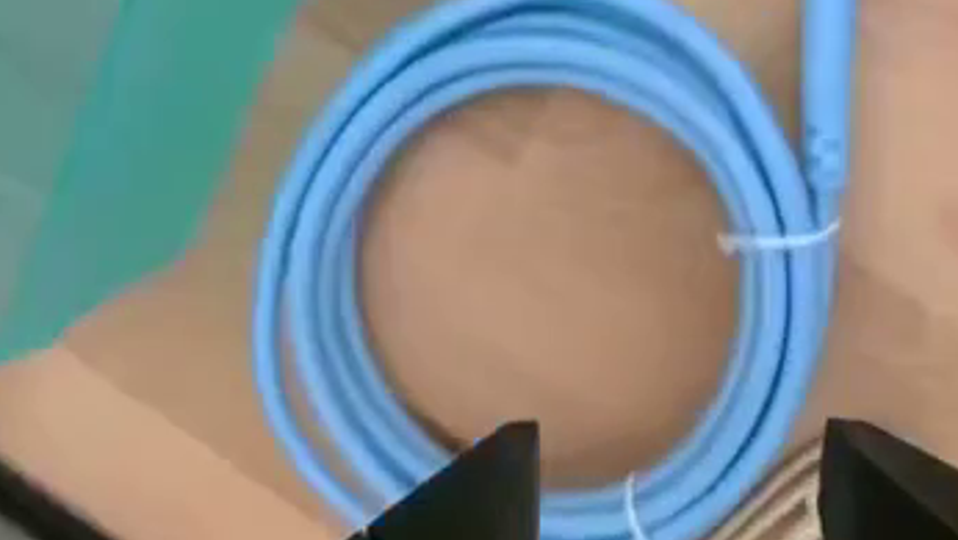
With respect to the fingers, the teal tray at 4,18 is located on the left.
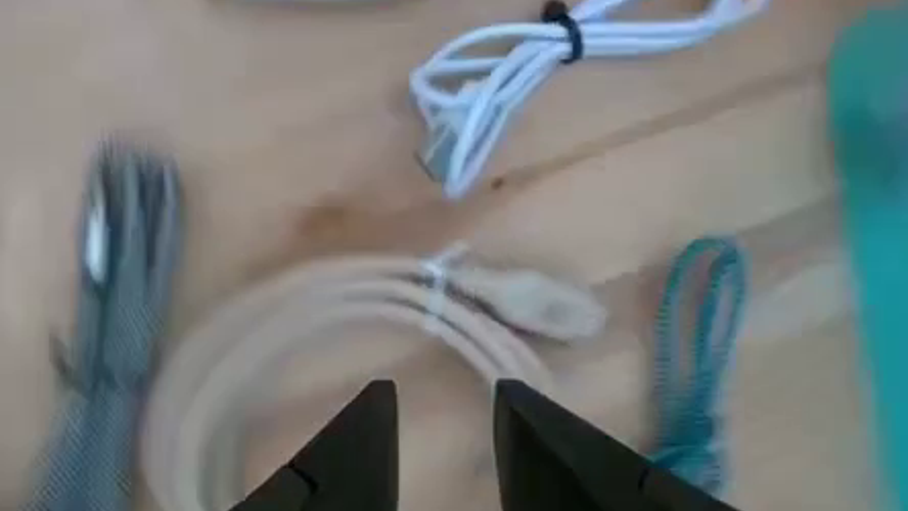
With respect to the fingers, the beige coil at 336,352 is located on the left.
